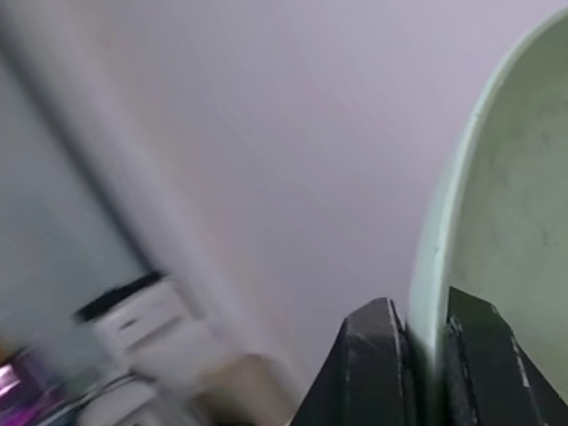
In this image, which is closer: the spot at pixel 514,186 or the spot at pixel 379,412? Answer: spot at pixel 379,412
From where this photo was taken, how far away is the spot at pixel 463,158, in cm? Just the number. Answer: 9.0
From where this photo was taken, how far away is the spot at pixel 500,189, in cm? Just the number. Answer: 12.3
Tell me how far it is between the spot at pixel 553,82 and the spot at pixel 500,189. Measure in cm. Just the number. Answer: 2.8
